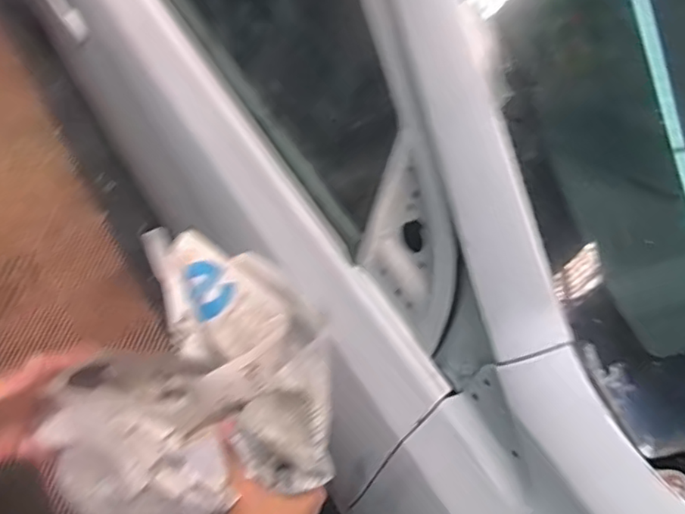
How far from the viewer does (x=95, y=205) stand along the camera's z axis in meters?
1.71

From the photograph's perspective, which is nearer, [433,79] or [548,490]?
[433,79]

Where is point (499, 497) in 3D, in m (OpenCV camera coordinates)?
(0.268, 0.413, 1.014)

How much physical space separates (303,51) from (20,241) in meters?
0.99

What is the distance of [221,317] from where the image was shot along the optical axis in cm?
55.1

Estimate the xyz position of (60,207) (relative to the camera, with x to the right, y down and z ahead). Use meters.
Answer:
(-0.809, -0.140, 1.711)

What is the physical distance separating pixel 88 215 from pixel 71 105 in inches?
18.05

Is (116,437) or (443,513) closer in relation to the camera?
(116,437)

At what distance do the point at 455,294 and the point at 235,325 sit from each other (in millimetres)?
211

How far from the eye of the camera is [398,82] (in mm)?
549

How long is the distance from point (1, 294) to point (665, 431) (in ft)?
5.08

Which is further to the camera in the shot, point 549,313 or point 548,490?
point 548,490

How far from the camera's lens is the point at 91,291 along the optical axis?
1.61 m

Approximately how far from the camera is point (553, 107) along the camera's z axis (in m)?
0.52

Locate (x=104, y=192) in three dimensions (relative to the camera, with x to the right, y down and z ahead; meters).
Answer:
(-0.689, -0.185, 1.734)

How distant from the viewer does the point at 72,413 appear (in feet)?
1.57

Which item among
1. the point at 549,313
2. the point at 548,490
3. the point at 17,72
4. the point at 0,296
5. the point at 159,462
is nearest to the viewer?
the point at 159,462

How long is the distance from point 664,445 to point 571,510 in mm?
481

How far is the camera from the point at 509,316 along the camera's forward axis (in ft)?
1.72

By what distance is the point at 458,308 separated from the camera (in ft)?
1.89

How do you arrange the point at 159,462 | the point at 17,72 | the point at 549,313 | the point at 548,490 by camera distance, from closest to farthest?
the point at 159,462 → the point at 549,313 → the point at 548,490 → the point at 17,72

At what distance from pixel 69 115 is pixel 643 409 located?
1.85 metres

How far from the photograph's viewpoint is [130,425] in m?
0.47
